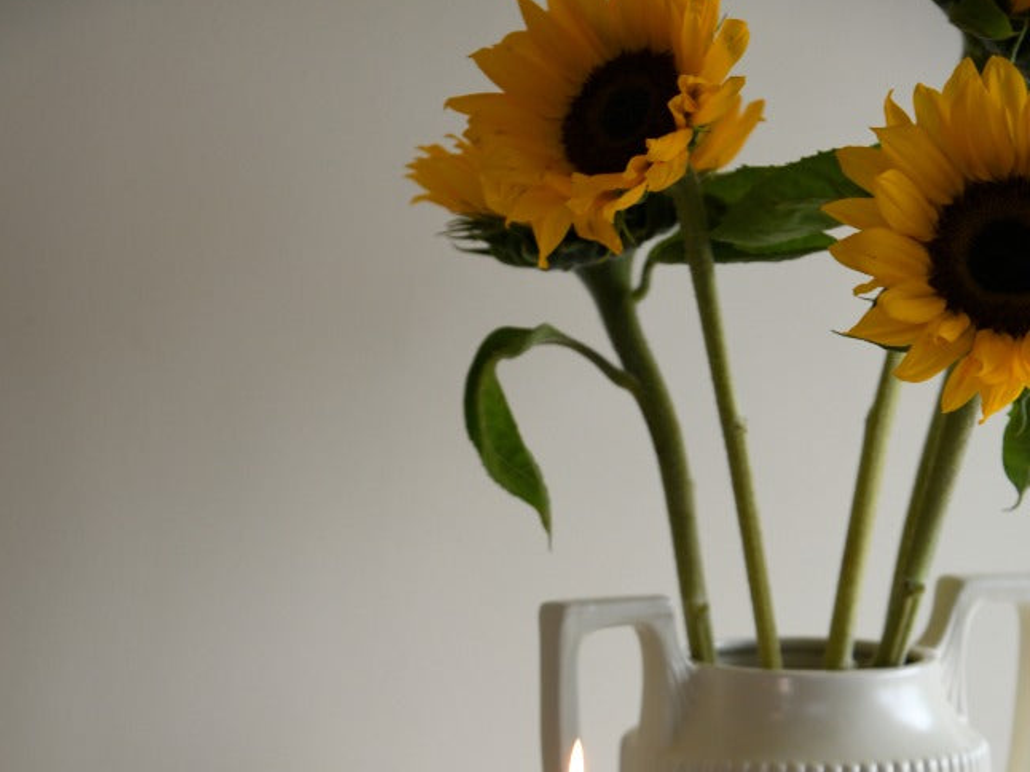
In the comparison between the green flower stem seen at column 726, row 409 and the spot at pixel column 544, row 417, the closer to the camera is the green flower stem seen at column 726, row 409.
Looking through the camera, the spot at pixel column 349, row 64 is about 1.42 metres away.
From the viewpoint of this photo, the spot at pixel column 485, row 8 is 1.45 metres away.
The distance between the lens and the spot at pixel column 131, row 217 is 1.39 metres.
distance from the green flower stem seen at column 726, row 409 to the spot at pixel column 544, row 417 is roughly 0.21 metres
